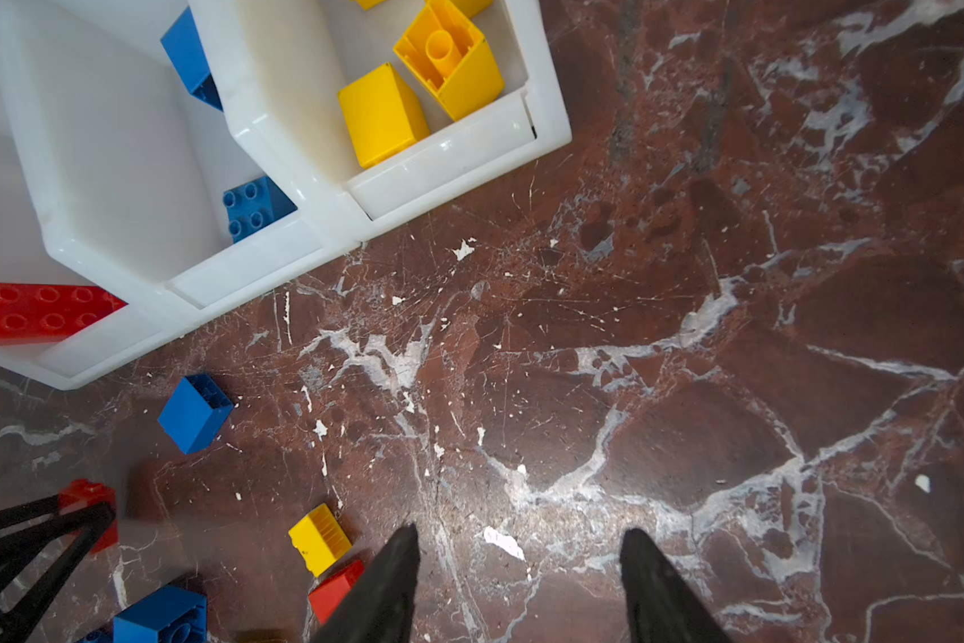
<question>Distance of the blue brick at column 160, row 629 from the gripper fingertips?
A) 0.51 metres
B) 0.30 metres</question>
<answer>B</answer>
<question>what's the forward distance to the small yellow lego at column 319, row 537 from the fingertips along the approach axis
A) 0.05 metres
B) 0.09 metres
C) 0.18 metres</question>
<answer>B</answer>
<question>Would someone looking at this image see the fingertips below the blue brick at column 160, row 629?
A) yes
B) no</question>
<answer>B</answer>
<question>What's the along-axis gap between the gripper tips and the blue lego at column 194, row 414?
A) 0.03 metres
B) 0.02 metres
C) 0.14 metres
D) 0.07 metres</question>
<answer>C</answer>
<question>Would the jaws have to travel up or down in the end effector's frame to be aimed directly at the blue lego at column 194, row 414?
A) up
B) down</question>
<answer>B</answer>
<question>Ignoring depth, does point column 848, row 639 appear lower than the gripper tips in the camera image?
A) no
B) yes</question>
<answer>B</answer>
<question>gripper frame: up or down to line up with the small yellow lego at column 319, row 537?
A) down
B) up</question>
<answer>A</answer>
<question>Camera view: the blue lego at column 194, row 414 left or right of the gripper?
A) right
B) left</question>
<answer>B</answer>
